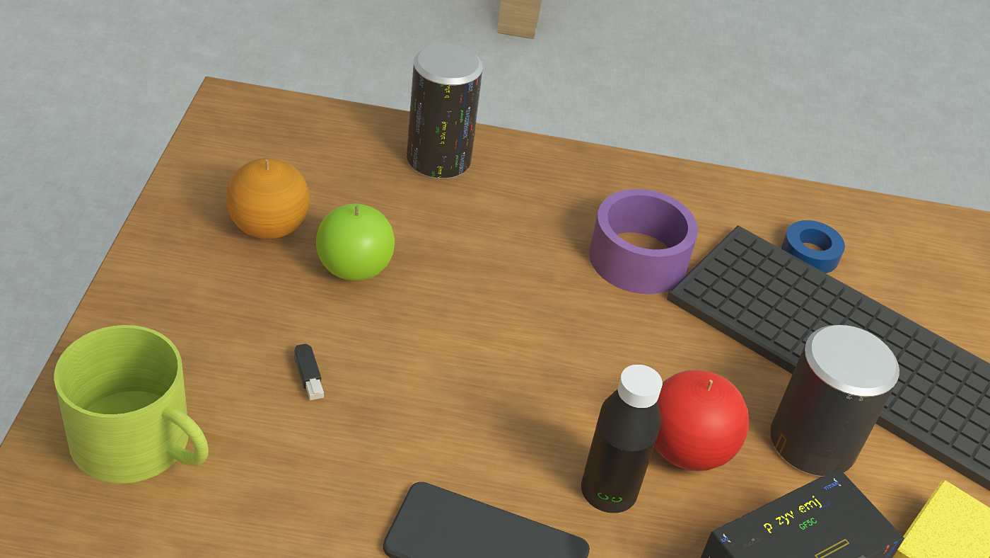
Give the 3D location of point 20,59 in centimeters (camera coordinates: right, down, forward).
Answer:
(-98.6, -45.6, 248.9)

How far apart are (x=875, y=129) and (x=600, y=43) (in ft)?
2.123

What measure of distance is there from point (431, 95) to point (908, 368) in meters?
0.500

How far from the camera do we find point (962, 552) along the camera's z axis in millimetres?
894

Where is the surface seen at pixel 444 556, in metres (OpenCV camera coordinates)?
(-0.037, 0.204, 0.880)

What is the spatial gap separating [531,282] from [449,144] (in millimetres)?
166

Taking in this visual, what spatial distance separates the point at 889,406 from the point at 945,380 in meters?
0.066

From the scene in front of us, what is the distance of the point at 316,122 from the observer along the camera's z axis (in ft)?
4.094

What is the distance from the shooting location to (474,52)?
2.694 m

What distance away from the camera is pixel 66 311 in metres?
2.004

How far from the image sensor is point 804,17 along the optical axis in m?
2.964

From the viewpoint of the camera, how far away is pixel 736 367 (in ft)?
3.485

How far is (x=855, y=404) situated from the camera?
0.915 meters

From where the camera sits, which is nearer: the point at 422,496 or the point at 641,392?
the point at 641,392

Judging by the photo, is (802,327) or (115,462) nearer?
(115,462)

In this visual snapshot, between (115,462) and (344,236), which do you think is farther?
(344,236)

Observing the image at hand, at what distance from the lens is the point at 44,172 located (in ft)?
7.372
